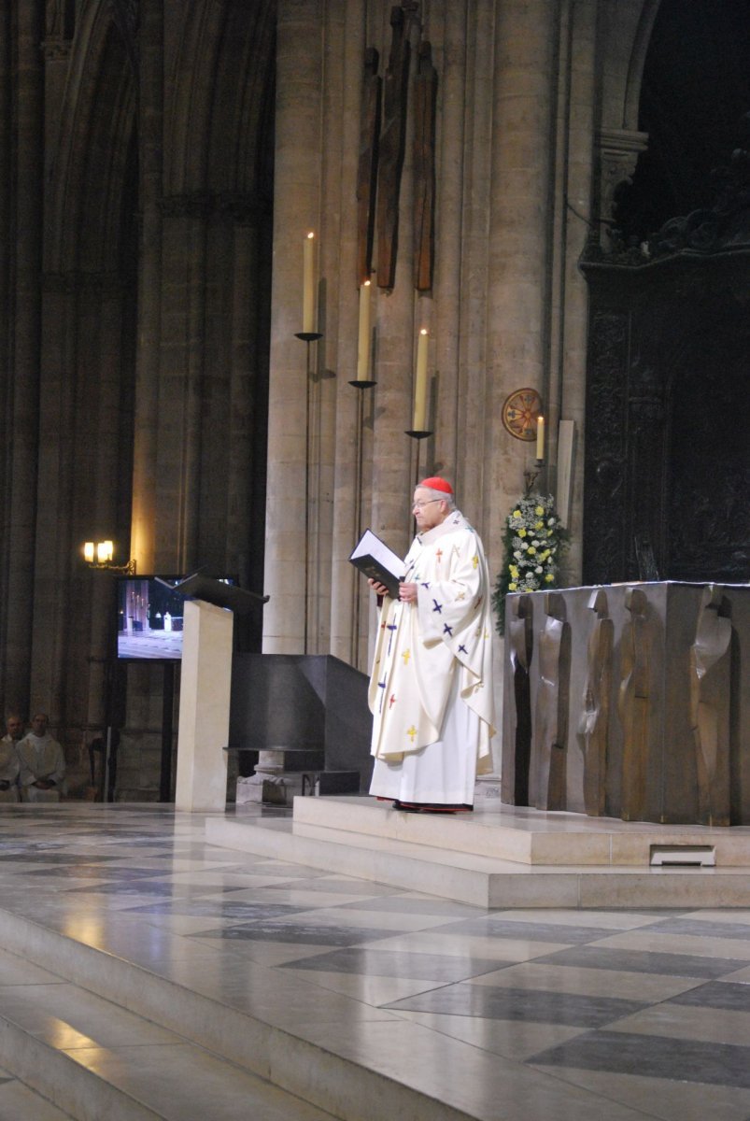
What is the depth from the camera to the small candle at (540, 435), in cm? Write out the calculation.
Opposite edges: (540, 414), (540, 461)
Physical span across the view ≈ 37.8 cm
Span in pixels = 461 - 414 = 47 px
Focal length ≈ 1580 px
Depth = focal length × physical span / span in pixels = 1580 × 37.8 / 47 = 1270.7 cm
